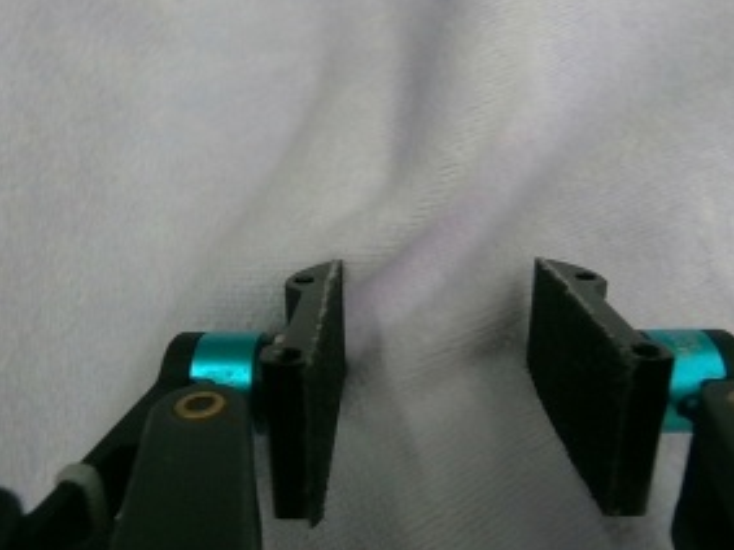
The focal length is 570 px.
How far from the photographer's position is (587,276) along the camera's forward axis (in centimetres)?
9.4

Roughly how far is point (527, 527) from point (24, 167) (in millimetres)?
136

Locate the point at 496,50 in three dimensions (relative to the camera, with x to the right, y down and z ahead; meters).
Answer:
(0.033, -0.056, 0.141)

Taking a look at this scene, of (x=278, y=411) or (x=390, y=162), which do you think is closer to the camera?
(x=278, y=411)

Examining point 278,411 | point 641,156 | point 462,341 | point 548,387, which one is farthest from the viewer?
point 641,156

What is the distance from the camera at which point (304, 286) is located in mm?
93

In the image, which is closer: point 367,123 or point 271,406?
point 271,406

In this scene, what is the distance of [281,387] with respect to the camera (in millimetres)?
73

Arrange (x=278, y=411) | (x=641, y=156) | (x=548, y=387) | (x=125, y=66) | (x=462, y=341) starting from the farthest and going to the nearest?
(x=125, y=66) → (x=641, y=156) → (x=462, y=341) → (x=548, y=387) → (x=278, y=411)

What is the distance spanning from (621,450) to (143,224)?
11.5 centimetres

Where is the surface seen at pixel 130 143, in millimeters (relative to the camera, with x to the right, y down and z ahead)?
(-62, -34, 150)

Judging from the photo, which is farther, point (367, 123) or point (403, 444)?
point (367, 123)

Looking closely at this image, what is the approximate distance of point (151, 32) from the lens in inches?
6.56

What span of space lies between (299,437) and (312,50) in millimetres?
130

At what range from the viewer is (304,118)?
0.154 meters

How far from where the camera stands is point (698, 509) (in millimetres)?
67

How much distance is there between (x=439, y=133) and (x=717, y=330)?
0.245 ft

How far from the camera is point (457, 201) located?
0.131 m

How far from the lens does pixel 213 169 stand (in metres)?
0.149

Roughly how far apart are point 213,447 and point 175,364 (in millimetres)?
22

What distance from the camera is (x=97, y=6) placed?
0.164m

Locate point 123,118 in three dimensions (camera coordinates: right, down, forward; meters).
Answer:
(-0.065, -0.042, 0.153)
